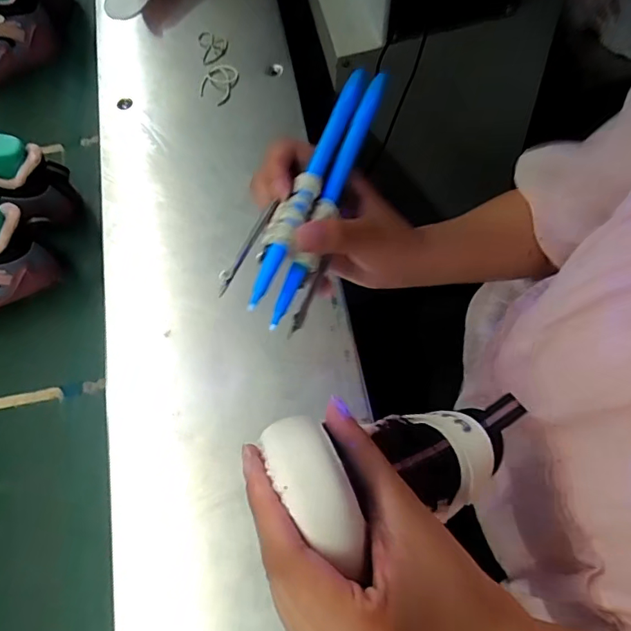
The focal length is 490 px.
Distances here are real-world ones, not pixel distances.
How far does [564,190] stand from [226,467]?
35.0 cm

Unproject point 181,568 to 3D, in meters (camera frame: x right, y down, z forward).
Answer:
(-0.109, 0.205, 0.392)

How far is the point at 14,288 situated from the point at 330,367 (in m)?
0.326

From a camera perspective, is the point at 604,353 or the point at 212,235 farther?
the point at 212,235

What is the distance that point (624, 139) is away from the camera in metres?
0.327

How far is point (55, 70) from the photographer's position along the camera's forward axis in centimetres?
62.7

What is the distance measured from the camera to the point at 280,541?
187 mm

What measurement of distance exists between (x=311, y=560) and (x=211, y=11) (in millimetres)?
605

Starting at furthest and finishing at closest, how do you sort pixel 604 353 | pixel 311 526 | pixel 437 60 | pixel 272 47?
1. pixel 437 60
2. pixel 272 47
3. pixel 604 353
4. pixel 311 526

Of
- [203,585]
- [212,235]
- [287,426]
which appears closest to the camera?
[287,426]

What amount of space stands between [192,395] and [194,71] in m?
0.377

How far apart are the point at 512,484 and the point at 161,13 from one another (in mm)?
657

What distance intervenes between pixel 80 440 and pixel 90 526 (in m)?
0.080

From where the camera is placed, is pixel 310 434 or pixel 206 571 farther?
pixel 206 571

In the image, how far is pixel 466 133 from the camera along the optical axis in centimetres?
84.0

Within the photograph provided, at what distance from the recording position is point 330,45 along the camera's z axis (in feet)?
2.052

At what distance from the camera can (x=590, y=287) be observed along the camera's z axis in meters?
0.317

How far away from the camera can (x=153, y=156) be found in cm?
52.2

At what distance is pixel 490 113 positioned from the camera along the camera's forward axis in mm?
823

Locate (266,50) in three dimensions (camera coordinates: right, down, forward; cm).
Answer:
(-5.7, -30.0, 55.3)

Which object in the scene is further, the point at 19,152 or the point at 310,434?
the point at 19,152

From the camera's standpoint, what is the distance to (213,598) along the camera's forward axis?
384 millimetres

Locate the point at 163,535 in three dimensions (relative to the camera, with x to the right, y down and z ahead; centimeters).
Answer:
(-12.7, 18.3, 40.1)
